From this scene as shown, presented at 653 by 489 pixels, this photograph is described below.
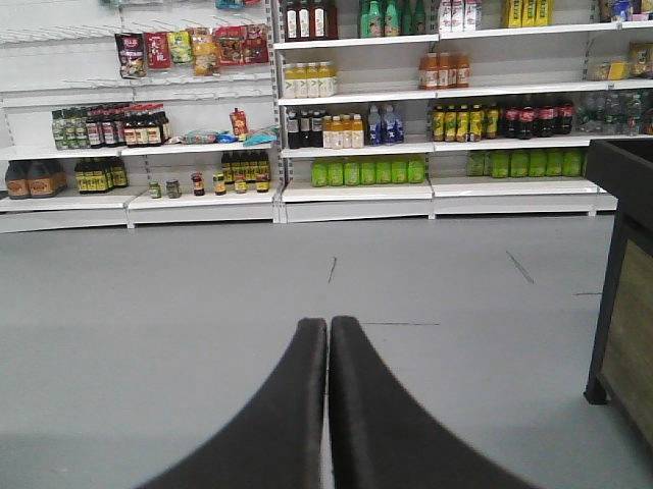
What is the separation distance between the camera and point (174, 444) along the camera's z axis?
1.379 meters

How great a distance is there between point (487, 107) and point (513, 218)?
0.655 metres

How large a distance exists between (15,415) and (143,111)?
1.941 metres

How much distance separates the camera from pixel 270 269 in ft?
7.891

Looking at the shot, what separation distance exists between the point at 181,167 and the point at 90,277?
1115 millimetres

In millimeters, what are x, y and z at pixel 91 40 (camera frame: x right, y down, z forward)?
(-1394, -1145, 3099)

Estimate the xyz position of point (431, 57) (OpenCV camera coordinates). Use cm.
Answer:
(61.0, -95.7, 283.1)

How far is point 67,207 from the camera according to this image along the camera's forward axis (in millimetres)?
3078

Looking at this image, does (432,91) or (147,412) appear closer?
(147,412)

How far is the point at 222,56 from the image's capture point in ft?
10.000

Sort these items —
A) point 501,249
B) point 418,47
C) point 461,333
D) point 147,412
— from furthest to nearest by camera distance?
point 418,47, point 501,249, point 461,333, point 147,412

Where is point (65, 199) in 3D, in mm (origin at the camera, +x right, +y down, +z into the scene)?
(-1601, -185, 3201)

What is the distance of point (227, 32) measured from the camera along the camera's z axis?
3001 mm

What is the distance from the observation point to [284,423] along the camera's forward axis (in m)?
0.074

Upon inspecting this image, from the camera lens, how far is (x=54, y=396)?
1.605 m

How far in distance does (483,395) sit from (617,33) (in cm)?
240.4

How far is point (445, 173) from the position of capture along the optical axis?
3207 millimetres

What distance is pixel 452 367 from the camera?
1.626 meters

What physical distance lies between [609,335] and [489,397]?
37.4 centimetres

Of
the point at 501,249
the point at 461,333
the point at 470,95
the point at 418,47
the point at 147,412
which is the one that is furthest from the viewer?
the point at 418,47

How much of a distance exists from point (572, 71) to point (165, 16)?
2.408m

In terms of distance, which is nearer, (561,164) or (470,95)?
(470,95)

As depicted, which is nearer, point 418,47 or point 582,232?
point 582,232
